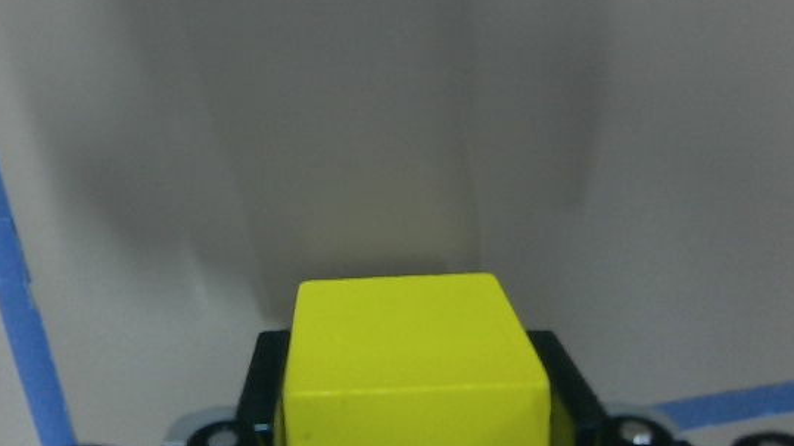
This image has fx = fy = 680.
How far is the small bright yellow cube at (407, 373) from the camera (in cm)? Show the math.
Actual size ≈ 4.9 cm
Endpoints: (286, 373), (545, 373)
Size in pixels = 545 - 286 = 259 px
Distance = focal length * actual size / size in pixels = 680 * 4.9 / 259 = 12.9 cm
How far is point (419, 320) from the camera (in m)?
0.15
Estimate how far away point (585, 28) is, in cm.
16.7
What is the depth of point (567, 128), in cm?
17.2
